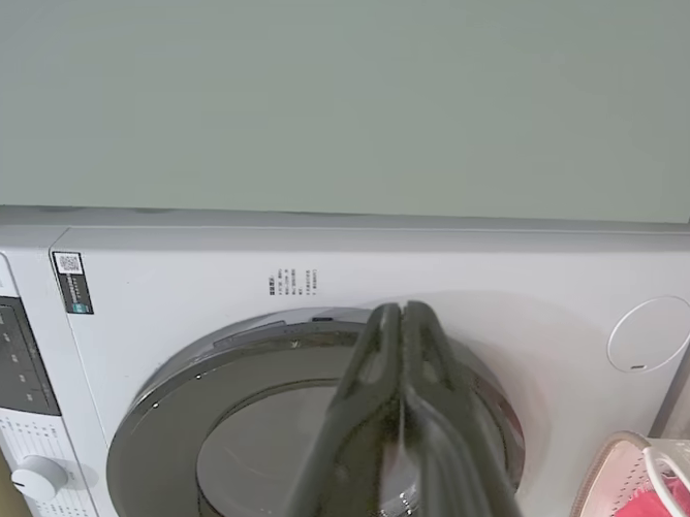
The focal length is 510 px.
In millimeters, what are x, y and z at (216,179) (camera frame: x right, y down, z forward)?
(-119, -74, 492)

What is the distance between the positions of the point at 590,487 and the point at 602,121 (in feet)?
1.519

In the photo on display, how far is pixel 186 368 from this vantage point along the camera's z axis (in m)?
0.523

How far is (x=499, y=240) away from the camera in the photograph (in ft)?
1.737

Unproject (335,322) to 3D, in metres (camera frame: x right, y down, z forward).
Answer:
(-0.010, 0.068, 0.532)

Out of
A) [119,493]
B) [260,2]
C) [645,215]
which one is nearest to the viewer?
[260,2]

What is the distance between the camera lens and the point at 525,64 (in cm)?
45.5

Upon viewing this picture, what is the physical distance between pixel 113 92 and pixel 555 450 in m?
0.673

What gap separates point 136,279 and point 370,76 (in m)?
0.299

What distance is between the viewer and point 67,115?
1.516ft

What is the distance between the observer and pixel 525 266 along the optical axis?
0.532 meters

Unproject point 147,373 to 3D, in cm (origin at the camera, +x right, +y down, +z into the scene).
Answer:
(-21.5, 12.6, 57.4)

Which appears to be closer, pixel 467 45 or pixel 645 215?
pixel 467 45

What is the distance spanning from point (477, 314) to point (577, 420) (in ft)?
0.802

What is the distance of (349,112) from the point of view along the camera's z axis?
18.49 inches

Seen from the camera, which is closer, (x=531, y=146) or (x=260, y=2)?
(x=260, y=2)

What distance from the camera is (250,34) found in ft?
1.440

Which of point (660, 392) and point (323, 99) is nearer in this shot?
point (323, 99)

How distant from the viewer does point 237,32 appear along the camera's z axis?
43.8cm

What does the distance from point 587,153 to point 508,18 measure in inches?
6.11

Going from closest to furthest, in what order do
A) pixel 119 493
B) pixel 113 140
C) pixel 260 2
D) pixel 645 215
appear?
1. pixel 260 2
2. pixel 113 140
3. pixel 645 215
4. pixel 119 493

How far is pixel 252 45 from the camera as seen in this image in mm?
443

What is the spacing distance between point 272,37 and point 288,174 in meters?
0.119
